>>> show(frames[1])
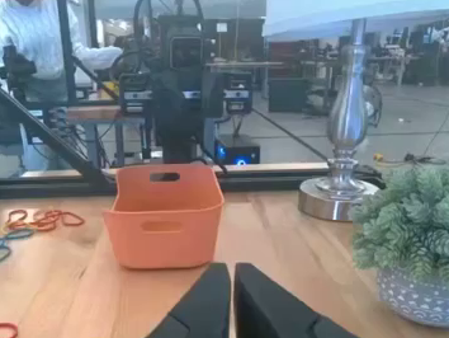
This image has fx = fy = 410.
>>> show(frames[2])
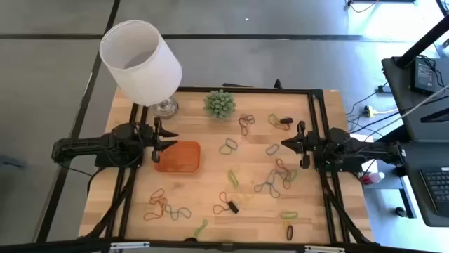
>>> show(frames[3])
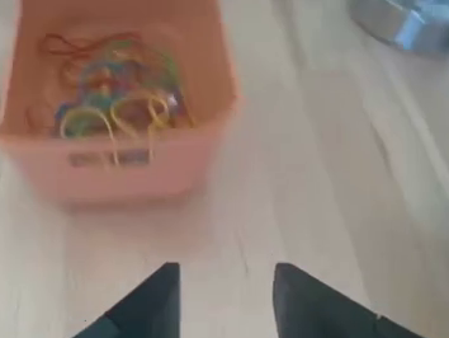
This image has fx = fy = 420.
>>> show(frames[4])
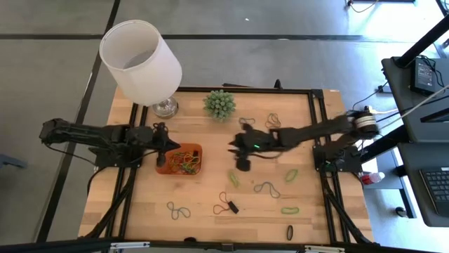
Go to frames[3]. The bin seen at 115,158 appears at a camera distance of 22.1 centimetres.
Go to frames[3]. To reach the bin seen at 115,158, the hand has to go left.
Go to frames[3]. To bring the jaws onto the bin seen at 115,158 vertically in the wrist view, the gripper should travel 1.2 centimetres up.
